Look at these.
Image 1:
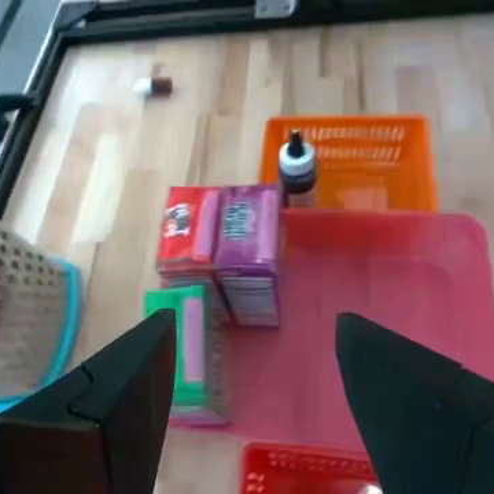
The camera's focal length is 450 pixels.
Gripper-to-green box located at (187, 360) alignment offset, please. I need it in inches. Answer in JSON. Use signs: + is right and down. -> {"right_in": -1.1, "down_in": 3.9}
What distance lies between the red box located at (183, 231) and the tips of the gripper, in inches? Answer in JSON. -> {"result_in": 8.2}
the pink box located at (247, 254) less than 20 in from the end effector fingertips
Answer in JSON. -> {"result": true}
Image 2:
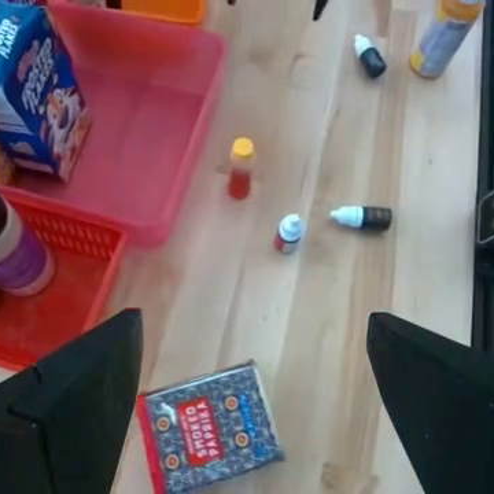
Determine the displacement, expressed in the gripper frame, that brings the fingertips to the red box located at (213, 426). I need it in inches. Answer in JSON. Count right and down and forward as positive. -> {"right_in": -0.5, "down_in": 5.6, "forward_in": 5.0}
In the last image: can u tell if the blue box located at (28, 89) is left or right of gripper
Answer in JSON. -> {"result": "left"}
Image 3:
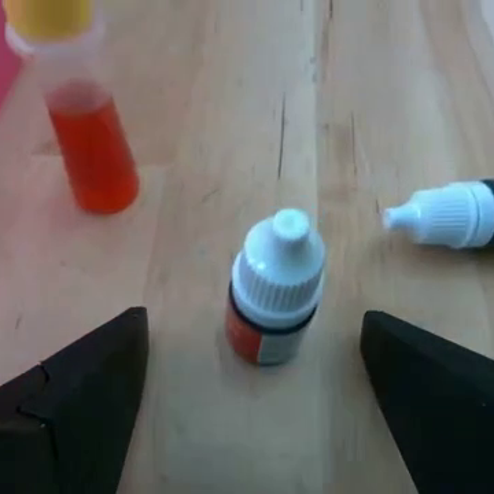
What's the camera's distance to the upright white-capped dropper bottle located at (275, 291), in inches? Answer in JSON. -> {"result_in": 3.0}
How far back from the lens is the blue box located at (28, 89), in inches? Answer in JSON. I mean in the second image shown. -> {"result_in": 12.0}
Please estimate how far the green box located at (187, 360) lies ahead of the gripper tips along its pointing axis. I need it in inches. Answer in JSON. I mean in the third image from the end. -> {"result_in": 5.3}
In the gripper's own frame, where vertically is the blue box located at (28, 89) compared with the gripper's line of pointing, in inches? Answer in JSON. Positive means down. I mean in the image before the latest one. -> {"down_in": -2.2}
